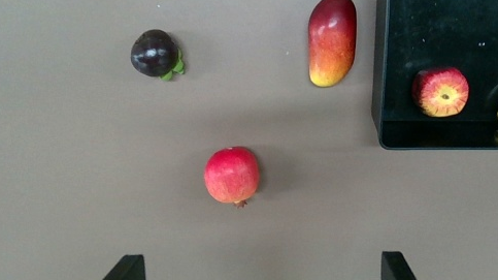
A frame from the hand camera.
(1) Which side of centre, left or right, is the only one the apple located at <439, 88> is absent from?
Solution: left
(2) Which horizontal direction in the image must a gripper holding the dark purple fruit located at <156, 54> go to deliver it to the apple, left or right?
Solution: right
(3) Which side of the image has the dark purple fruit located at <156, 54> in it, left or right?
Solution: left
